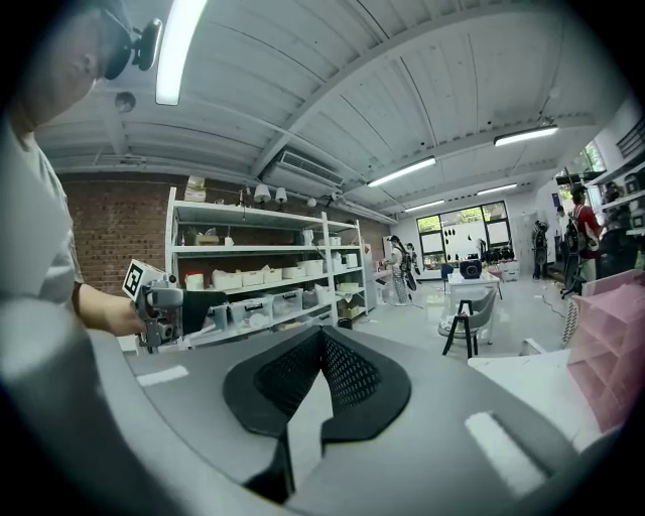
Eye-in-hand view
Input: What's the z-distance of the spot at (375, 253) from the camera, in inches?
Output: Close to 195.0 in.
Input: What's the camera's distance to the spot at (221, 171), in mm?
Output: It's about 1810 mm away.
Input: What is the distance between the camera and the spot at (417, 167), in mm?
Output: Around 2011 mm.
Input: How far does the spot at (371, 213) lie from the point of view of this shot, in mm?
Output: Maybe 4279 mm.
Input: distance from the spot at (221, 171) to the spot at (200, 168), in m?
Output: Around 0.305 m.
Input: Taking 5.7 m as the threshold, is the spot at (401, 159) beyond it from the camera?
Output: nope
